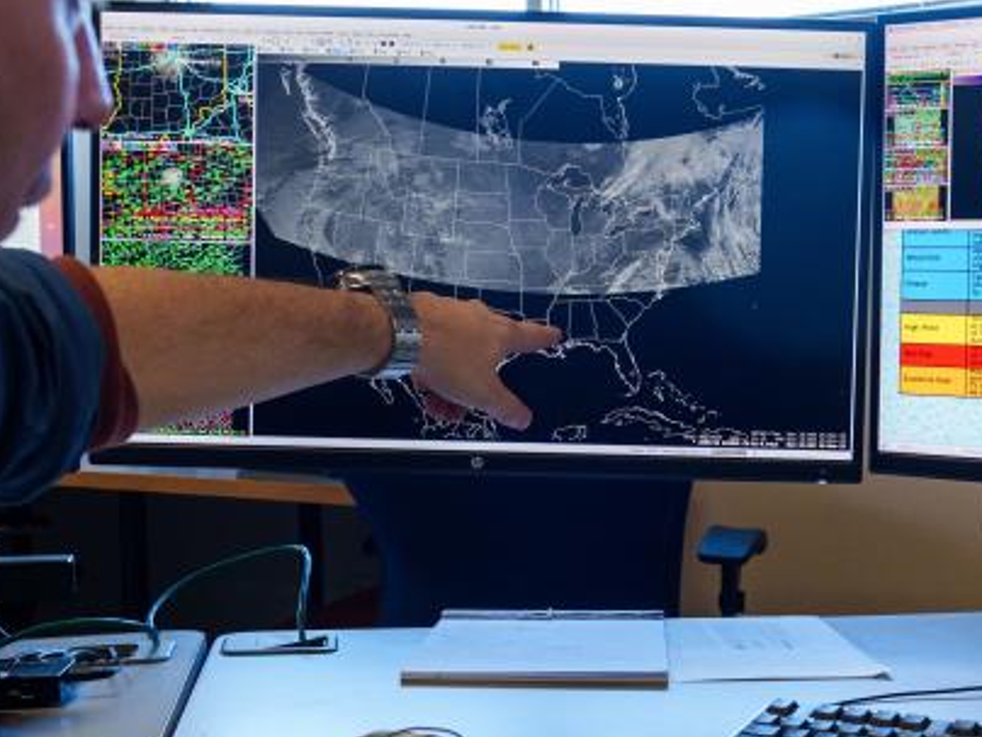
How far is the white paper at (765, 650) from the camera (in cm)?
135.3
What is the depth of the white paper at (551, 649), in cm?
133.0
